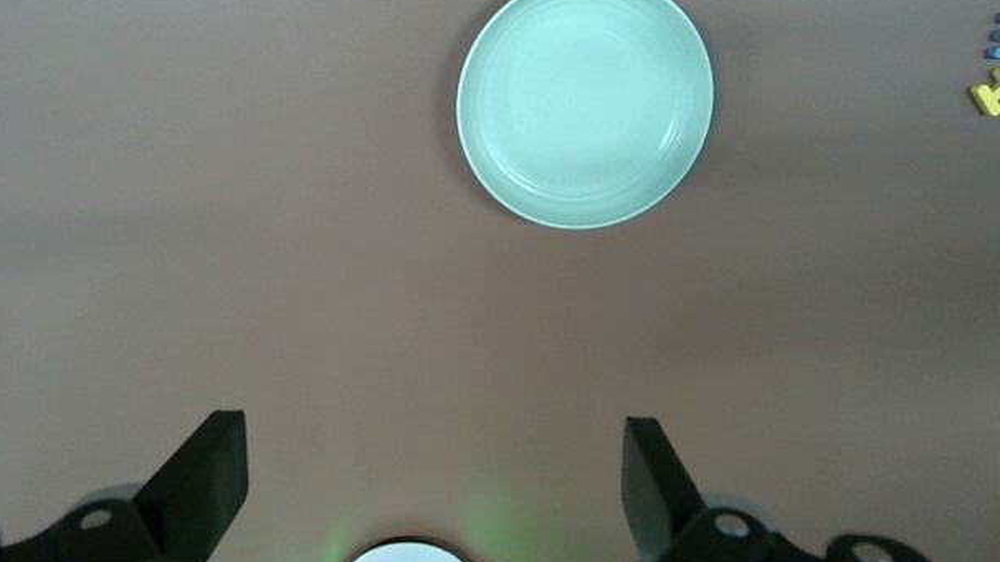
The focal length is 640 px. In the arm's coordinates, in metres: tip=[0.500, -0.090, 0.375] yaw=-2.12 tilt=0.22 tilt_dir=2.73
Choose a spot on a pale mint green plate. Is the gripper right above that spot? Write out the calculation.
Pale mint green plate: pixel (587, 80)
Going straight down, the gripper lands at: (448, 145)
Offset right in the picture ≈ 0.112 m
Offset up in the picture ≈ 0.051 m
Picture right, in the arm's axes = (cos(yaw), sin(yaw)) = (cos(-2.12), sin(-2.12)) = (-0.522, -0.853)
Picture up, in the arm's axes = (-sin(yaw), cos(yaw)) = (0.853, -0.522)
Move = offset right × picture right + offset up × picture up = 0.112 × (-0.522, -0.853) + 0.051 × (0.853, -0.522) = (-0.015, -0.122) m
New position = tip + move = (0.500, -0.090) + (-0.015, -0.122) = (0.485, -0.212) m
Length of the move = √((-0.015)² + (-0.122)²) = 0.123 m
Lined up (within 0.02 m)? 0.123 ≥ 0.02, so no
